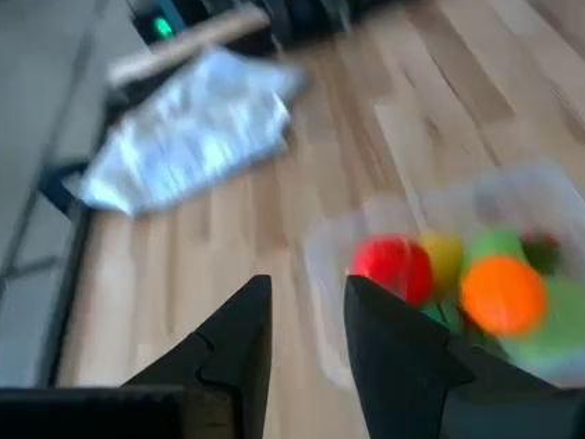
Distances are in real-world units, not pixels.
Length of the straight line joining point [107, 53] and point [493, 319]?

The Euclidean distance from point [107, 53] to point [493, 319] measures 3489 mm.

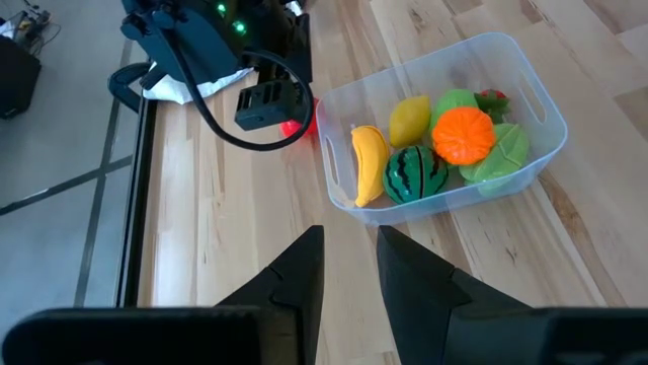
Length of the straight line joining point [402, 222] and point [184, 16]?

The Euclidean distance from point [402, 222] to point [184, 16] measures 264 mm.

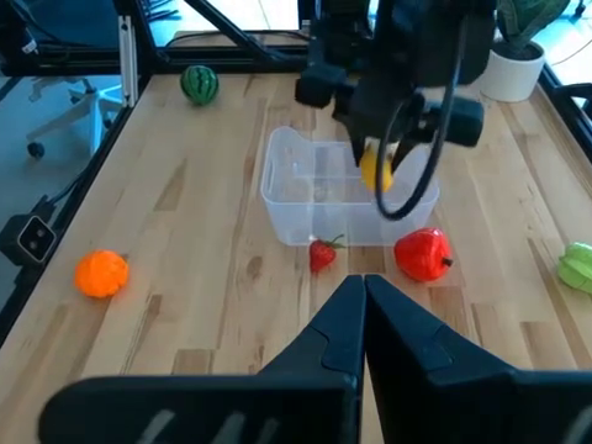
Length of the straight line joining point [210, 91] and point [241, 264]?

The Euclidean distance from point [210, 91] to point [241, 264] measures 339 mm.

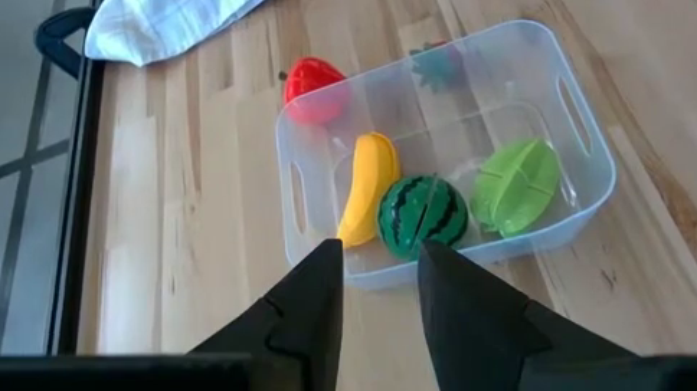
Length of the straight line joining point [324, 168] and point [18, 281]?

The Euclidean distance from point [324, 168] to point [18, 281] measures 1894 mm.

